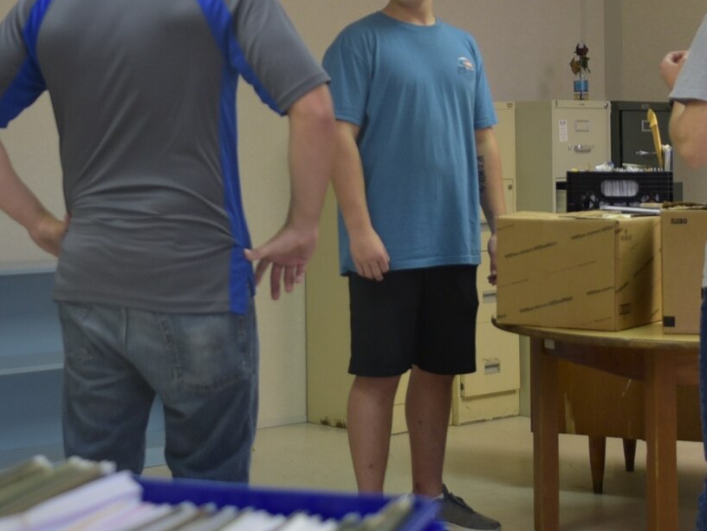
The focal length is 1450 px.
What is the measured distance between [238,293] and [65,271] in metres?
0.27

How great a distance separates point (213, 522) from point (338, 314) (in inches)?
201

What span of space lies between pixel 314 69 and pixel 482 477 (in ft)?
9.79

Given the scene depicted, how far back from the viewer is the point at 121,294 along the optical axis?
222 cm

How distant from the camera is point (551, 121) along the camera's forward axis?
628 centimetres

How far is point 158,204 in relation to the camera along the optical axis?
222cm

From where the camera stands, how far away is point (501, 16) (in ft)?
23.5

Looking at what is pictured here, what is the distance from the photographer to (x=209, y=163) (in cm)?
223

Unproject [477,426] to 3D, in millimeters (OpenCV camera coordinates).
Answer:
(518, 670, 6036)

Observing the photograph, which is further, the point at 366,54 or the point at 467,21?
the point at 467,21

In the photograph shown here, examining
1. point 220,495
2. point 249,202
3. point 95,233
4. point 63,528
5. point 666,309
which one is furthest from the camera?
point 249,202

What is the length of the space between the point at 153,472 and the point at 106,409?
3002 mm

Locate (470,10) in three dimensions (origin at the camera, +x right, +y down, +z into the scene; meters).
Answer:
(0.57, -1.23, 7.00)

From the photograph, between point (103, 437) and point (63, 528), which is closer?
point (63, 528)

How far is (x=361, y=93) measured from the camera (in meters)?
3.81

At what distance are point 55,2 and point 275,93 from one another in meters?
0.37

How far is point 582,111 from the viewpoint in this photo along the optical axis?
6.41m

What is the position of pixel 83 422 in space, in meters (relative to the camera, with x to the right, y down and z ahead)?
(-0.42, 0.24, 2.28)

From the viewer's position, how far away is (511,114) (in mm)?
6401

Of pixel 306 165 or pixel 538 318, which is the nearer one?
pixel 306 165

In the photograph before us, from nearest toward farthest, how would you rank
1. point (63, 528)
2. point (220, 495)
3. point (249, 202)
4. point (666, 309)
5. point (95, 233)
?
1. point (63, 528)
2. point (220, 495)
3. point (95, 233)
4. point (666, 309)
5. point (249, 202)

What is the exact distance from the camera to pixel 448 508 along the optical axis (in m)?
4.19

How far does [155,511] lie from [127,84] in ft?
4.16
